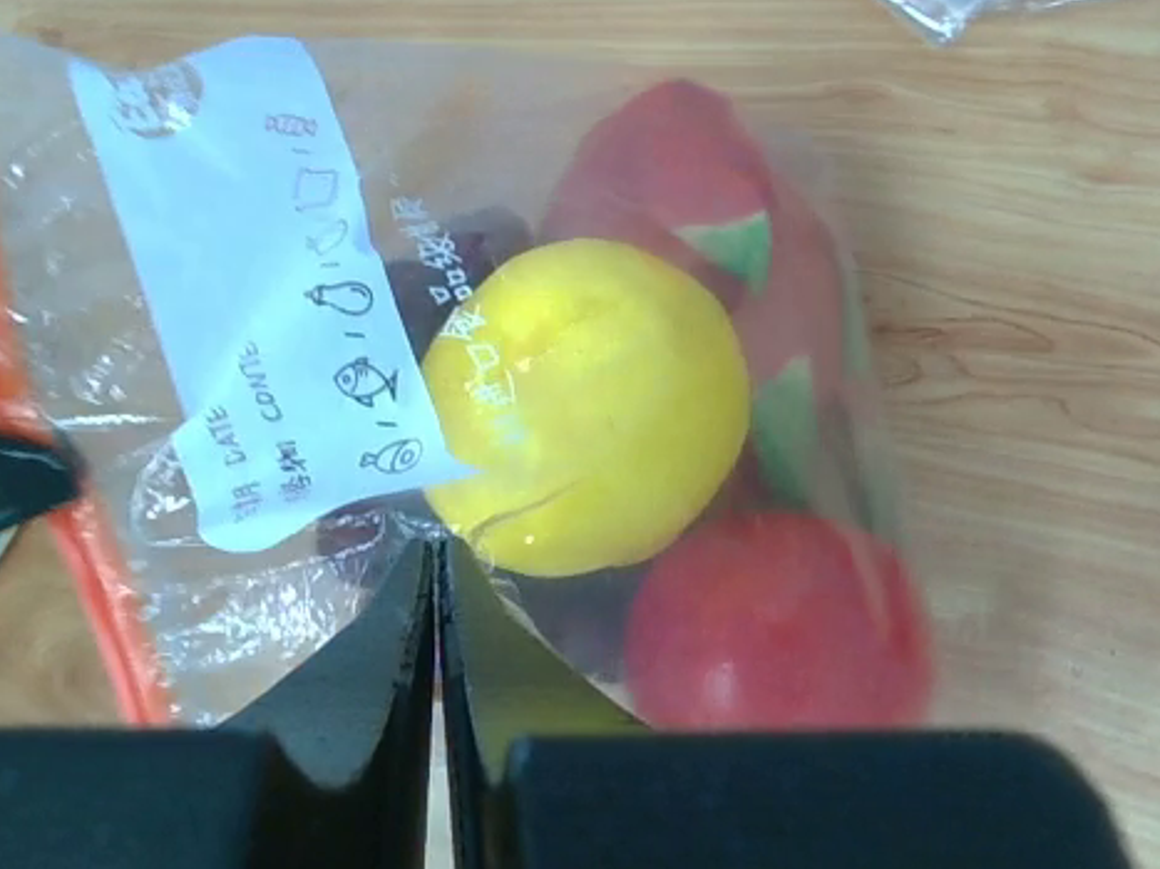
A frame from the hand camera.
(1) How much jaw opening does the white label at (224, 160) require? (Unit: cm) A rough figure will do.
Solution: 5 cm
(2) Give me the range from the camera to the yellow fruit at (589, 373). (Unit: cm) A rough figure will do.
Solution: 19 cm
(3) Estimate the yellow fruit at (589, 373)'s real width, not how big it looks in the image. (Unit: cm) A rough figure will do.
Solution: 6 cm
